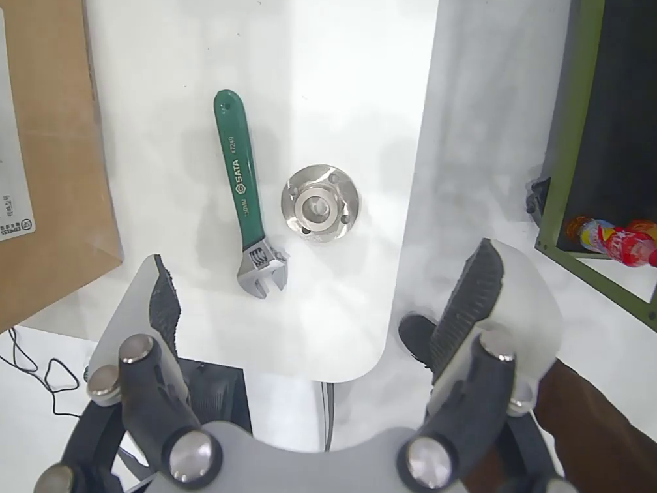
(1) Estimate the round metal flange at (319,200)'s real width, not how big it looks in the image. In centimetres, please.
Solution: 5.8 centimetres
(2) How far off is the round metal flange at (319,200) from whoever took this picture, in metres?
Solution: 0.225 metres
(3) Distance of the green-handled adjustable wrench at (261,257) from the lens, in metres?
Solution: 0.244 metres
